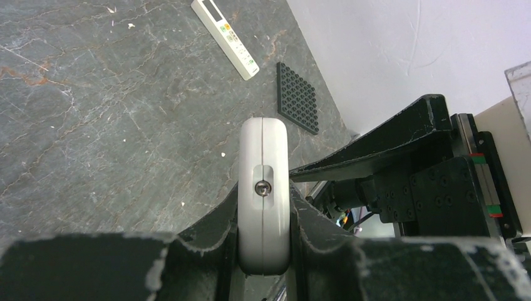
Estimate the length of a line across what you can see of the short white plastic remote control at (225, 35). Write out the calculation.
Actual size ≈ 3.7 cm
Opposite edges: (217, 42), (234, 30)
Size in the image = √((234 − 217)² + (42 − 30)²) = 21 px
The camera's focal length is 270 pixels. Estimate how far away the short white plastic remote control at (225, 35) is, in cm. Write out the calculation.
Depth = focal length × actual size ÷ size in the image = 270 × 3.7 ÷ 21 = 47.6 cm
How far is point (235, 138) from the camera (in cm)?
42.1
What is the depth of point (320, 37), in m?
0.77
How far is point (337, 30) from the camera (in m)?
0.74
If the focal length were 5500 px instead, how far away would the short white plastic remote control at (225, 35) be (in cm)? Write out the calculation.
Depth = focal length × actual size ÷ size in the image = 5500 × 3.7 ÷ 21 = 969.0 cm
